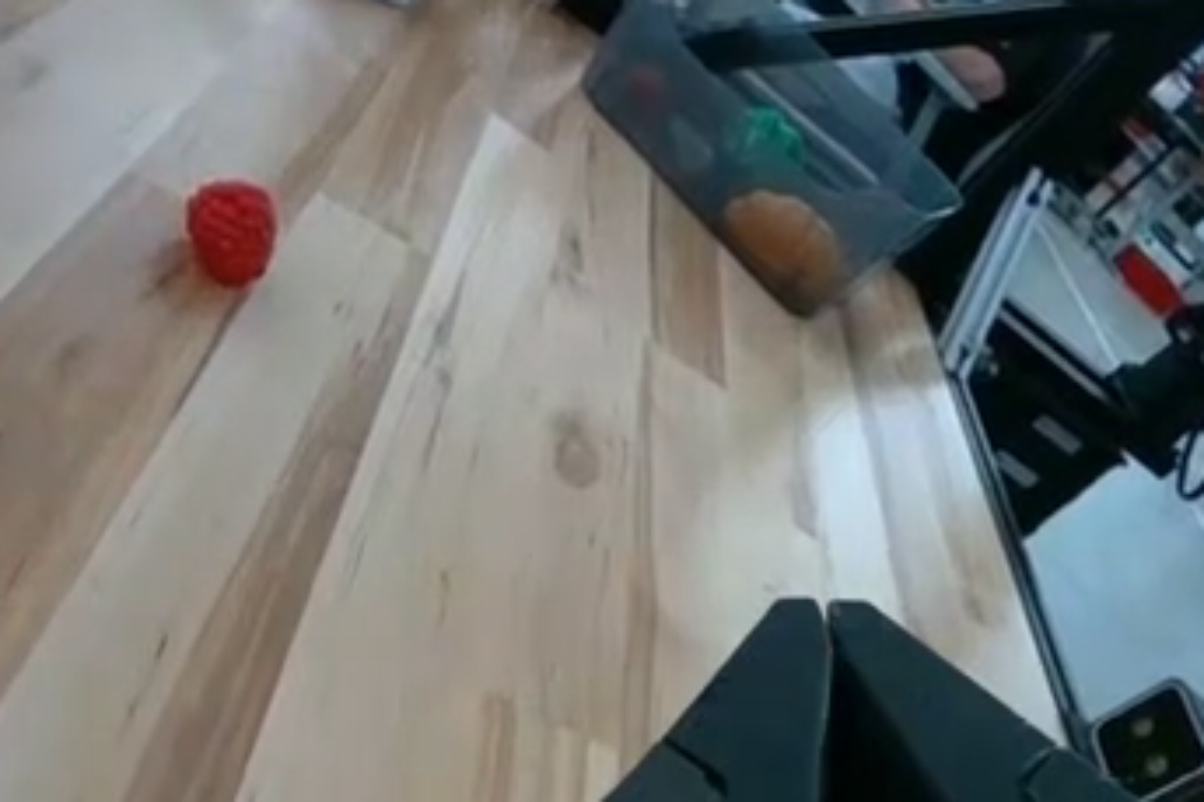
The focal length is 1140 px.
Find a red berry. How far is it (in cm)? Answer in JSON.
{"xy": [229, 208], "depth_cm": 30.5}
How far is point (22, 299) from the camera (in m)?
0.260
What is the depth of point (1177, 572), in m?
3.949
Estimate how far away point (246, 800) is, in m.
0.218
